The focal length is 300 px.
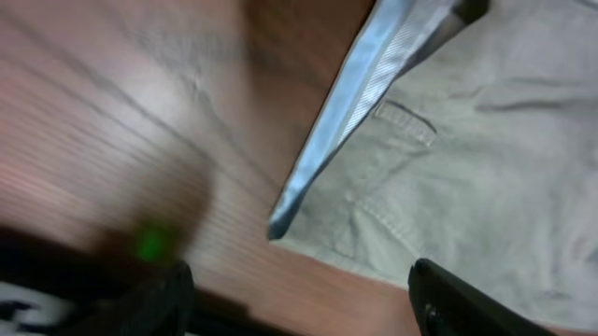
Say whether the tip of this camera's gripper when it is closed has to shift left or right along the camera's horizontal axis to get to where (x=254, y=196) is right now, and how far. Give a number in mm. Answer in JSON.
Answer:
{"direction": "left", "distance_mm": 32}

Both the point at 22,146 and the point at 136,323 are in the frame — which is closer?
the point at 136,323

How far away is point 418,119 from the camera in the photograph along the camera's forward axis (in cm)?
20.3

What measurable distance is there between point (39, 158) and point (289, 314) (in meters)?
0.224

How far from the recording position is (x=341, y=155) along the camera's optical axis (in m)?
0.207

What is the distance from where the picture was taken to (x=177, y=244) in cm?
22.0

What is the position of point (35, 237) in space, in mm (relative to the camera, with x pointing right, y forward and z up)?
(-176, 199, -46)

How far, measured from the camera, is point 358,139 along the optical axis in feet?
0.668

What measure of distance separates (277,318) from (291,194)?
5.40 inches

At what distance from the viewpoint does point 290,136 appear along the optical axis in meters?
0.195

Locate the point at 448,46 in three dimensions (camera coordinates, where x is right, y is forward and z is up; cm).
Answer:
(8.9, 18.3, 7.4)

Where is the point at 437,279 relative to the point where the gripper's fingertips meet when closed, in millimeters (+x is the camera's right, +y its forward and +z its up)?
(37, -16, 5)

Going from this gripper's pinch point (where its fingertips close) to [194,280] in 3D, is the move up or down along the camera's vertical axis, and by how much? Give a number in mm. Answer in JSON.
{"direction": "down", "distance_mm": 55}

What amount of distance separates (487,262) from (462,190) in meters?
0.103

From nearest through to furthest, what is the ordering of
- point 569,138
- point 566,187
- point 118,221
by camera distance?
1. point 118,221
2. point 569,138
3. point 566,187

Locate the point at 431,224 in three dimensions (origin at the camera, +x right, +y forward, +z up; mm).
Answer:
(109, 253, -47)

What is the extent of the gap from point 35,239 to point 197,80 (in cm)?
15.5

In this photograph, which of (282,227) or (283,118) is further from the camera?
(282,227)

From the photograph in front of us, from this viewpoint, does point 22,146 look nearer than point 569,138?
Yes

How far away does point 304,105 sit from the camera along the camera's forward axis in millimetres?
186

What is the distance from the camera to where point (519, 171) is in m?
0.241

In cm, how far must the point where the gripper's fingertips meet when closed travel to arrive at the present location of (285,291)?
18.4

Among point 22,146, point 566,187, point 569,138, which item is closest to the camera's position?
point 22,146

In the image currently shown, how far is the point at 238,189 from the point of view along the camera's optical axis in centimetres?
20.7

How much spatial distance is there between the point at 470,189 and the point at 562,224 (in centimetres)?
12.2

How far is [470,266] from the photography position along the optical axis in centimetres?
29.0
